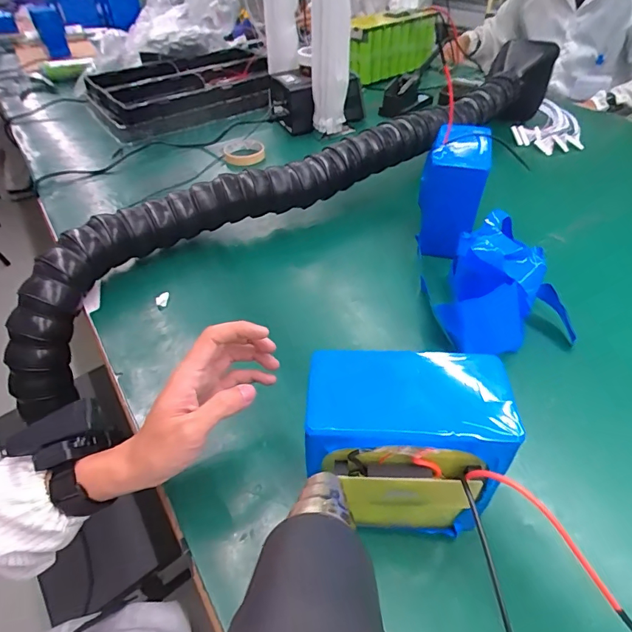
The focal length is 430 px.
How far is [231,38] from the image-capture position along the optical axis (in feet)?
4.918

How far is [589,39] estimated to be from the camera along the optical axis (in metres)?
1.196

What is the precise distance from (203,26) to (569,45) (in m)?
1.030

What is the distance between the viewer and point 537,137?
0.897 m

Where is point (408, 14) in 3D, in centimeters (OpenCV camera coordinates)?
(23.9, -77.5, 111.7)

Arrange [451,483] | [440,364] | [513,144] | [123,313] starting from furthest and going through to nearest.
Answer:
1. [513,144]
2. [123,313]
3. [440,364]
4. [451,483]

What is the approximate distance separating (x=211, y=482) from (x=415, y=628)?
212 mm

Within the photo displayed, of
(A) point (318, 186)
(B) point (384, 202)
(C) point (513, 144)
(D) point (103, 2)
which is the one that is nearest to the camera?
(A) point (318, 186)

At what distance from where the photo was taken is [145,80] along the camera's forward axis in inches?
40.67

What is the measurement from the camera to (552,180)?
90.7cm

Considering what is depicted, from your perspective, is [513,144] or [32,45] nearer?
[513,144]

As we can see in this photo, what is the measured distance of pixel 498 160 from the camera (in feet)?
2.987

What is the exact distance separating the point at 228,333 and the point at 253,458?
5.79 inches

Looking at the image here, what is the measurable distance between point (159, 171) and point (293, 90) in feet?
1.078

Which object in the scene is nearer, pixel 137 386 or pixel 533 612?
pixel 533 612

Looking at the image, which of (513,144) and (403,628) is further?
(513,144)

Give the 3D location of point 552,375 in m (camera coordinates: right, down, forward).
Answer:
(0.274, 0.069, 0.503)

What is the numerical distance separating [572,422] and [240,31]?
1522 mm

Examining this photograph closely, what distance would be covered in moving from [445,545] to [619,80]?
4.822 feet

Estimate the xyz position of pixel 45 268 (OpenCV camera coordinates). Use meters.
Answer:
(-0.339, -0.060, 0.545)

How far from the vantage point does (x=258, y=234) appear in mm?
716

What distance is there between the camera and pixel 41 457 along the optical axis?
0.350 metres

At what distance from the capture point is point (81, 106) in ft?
3.718
